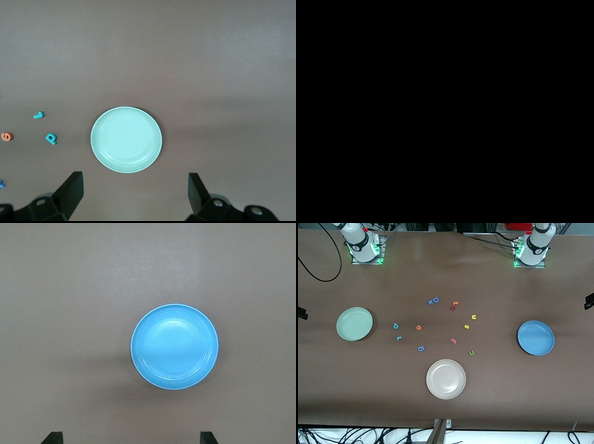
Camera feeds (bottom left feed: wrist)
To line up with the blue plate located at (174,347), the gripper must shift right.
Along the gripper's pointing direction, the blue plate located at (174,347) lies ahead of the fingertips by 0.381 m.
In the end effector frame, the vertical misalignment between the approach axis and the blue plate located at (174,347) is 0.033 m up.
